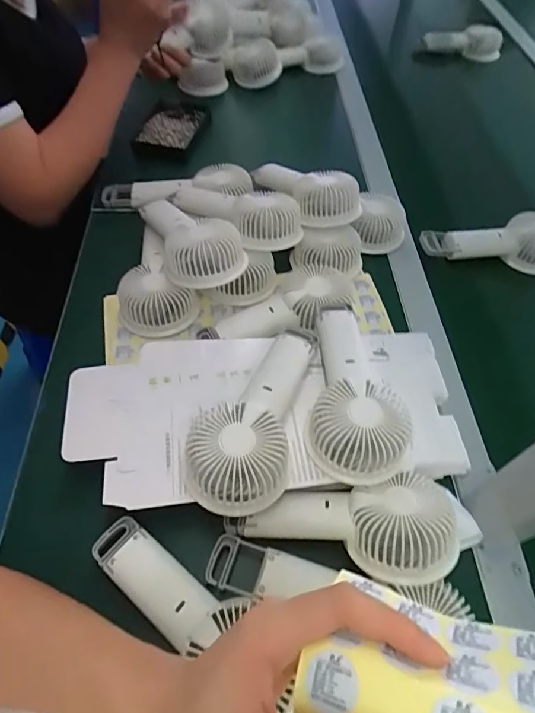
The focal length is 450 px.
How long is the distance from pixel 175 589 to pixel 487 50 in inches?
44.09

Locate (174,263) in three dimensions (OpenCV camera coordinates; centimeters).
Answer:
(-9.7, -9.7, 46.8)

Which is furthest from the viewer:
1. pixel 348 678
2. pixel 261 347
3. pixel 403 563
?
pixel 261 347

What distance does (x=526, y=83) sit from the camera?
3.197ft

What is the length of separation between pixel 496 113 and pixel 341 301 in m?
0.91

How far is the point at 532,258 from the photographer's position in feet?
1.93

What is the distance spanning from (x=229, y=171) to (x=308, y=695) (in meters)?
0.58

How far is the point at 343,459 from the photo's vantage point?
1.188 ft

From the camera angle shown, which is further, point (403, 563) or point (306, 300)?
point (306, 300)

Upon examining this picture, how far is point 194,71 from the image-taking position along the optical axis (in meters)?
0.77

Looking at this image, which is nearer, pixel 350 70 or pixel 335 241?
pixel 335 241

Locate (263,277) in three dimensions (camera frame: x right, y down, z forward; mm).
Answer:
(-4, -91, 516)

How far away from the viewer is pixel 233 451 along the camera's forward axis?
342 mm

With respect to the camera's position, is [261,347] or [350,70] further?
[350,70]

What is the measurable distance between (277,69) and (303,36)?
125 millimetres

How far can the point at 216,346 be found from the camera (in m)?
0.45

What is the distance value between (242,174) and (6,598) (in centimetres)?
54.3

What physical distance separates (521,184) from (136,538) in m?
1.25

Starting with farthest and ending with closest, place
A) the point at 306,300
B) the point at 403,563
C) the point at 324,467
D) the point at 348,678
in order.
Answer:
the point at 306,300 → the point at 324,467 → the point at 403,563 → the point at 348,678

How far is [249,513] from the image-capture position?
0.35 metres

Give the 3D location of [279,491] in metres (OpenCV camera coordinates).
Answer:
(0.010, 0.107, 0.357)

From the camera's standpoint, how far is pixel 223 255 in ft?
1.51

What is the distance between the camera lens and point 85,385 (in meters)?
0.41
